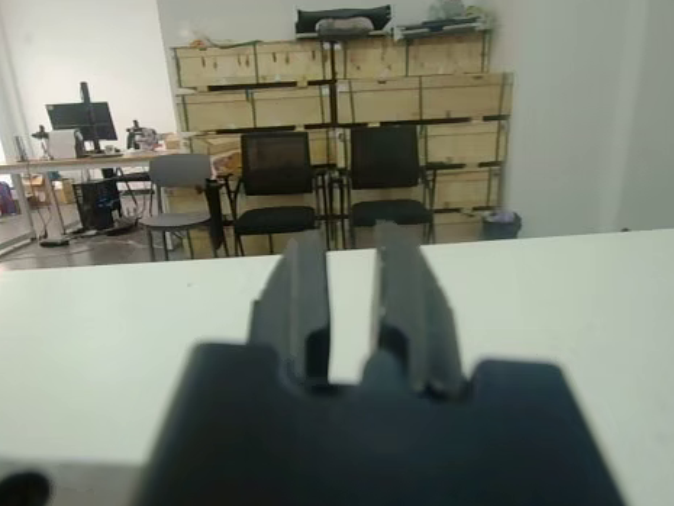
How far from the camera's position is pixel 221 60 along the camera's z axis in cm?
269.6

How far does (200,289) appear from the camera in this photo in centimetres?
54.2

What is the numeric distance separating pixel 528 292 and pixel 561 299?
0.035 metres

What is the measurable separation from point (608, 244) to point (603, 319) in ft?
0.880

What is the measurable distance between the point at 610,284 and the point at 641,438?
267 mm

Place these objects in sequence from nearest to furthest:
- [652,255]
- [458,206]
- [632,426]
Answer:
[632,426]
[652,255]
[458,206]

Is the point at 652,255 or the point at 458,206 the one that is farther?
the point at 458,206

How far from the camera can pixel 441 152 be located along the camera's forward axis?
2.724m

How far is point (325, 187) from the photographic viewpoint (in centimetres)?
255.9

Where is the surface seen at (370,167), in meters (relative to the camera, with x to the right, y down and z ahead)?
(0.190, -0.486, 2.456)

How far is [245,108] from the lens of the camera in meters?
2.727

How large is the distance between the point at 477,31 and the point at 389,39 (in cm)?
56.0

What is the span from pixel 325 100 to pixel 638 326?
2.576 metres

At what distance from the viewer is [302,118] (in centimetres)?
273.8

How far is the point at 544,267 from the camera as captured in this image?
54.3 cm

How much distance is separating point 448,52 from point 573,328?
274.9cm

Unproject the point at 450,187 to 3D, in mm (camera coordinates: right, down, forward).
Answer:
(730, -421, 2764)

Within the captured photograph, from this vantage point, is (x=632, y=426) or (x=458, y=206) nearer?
(x=632, y=426)

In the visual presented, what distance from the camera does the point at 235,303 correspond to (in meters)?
0.491

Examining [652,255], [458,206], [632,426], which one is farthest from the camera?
[458,206]

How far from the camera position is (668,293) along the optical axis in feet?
1.458

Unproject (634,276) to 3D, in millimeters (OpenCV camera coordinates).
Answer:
(353, 28, 498)
